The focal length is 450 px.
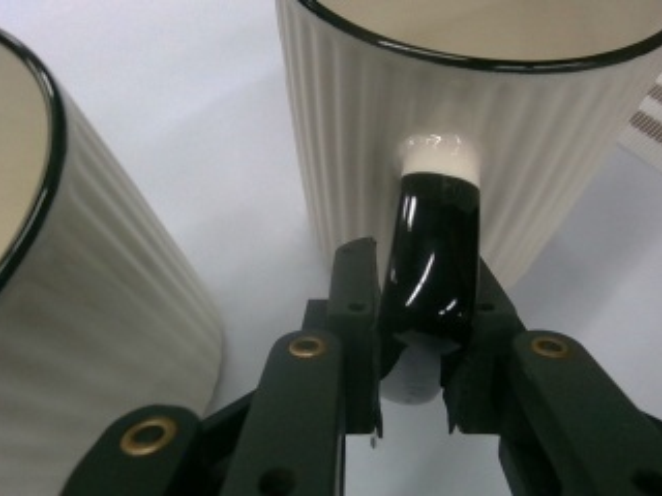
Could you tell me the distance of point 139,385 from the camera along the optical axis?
101 millimetres

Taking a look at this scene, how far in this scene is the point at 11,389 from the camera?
0.070 metres

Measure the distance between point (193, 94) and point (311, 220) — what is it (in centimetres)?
10.0

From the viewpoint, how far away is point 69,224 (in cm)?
7.0

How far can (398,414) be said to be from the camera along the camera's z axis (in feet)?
0.455

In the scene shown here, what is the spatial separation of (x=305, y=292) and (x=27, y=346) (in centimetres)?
9.9

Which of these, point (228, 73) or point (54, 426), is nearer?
point (54, 426)

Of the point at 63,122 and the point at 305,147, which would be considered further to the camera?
the point at 305,147

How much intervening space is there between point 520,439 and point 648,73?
0.073 meters

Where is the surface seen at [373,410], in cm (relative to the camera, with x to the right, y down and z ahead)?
(0.7, 2.8, 7.8)

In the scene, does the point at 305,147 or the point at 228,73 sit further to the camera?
the point at 228,73

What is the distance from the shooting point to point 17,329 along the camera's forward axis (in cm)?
6.7

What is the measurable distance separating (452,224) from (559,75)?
0.033m

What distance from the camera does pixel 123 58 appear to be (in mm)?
231

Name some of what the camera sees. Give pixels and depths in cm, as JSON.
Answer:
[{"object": "mug wall", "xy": [501, 125], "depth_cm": 7.1}, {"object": "black handle", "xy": [435, 249], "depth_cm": 7.3}]

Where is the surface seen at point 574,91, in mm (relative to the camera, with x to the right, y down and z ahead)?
(44, -28, 78)

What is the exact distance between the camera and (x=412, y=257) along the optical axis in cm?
7.3

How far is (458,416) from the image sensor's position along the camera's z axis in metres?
0.079
